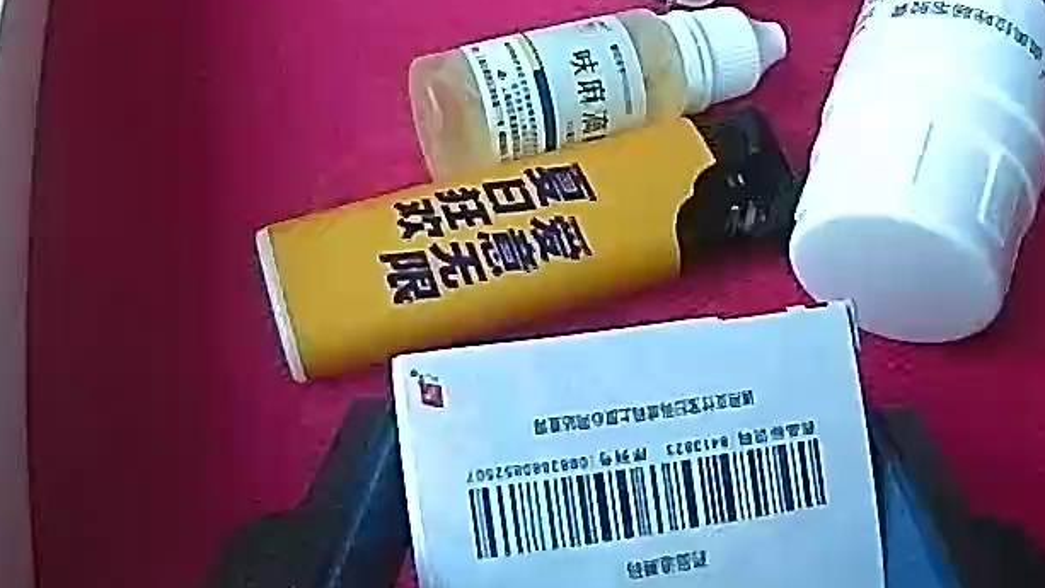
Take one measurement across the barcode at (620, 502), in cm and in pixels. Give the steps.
Physical size: about 3.5 cm
Edge pixels: (473, 524), (824, 473)
Apparent size = sqrt((824 - 473)^2 + (524 - 473)^2) = 355 px
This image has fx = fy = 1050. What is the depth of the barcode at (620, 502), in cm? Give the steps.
Distance = focal length * physical size / apparent size = 1050 * 3.5 / 355 = 10.4 cm
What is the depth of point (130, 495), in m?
0.123
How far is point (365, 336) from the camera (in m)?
0.134
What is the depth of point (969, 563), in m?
0.086
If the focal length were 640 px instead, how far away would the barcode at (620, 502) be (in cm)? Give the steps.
Distance = focal length * physical size / apparent size = 640 * 3.5 / 355 = 6.3 cm
